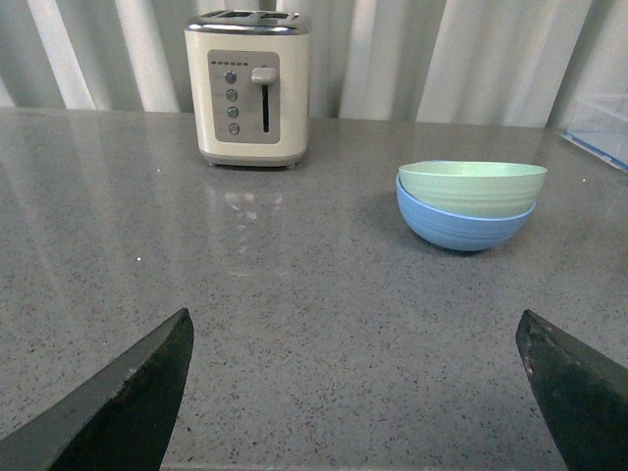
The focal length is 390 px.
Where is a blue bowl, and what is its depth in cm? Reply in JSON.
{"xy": [452, 231], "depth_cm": 35.7}
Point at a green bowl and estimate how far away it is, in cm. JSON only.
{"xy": [469, 188], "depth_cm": 34.0}
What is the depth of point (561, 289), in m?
0.35
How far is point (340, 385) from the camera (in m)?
0.26
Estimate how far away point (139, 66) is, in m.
0.73
